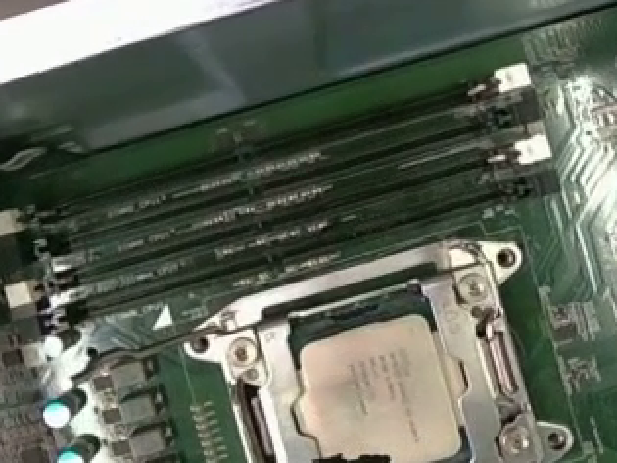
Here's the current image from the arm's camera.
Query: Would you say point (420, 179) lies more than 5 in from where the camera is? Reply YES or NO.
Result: YES
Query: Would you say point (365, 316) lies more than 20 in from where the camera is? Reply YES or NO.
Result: NO
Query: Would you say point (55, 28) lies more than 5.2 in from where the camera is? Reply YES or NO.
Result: NO
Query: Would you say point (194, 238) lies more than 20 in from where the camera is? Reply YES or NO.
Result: NO
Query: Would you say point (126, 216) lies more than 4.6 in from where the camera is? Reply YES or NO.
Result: YES
